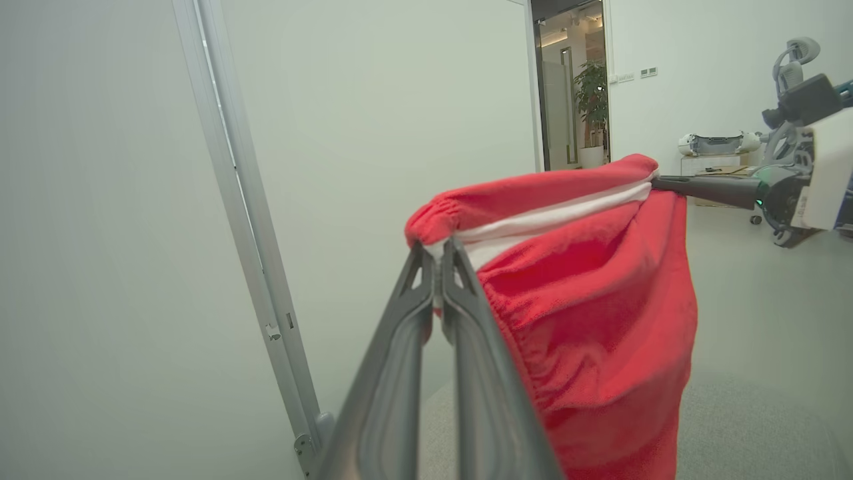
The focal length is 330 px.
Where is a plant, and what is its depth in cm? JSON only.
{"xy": [590, 95], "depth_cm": 415.9}
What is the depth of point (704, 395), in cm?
49.8
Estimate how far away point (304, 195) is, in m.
0.684
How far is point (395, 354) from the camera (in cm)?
6.7
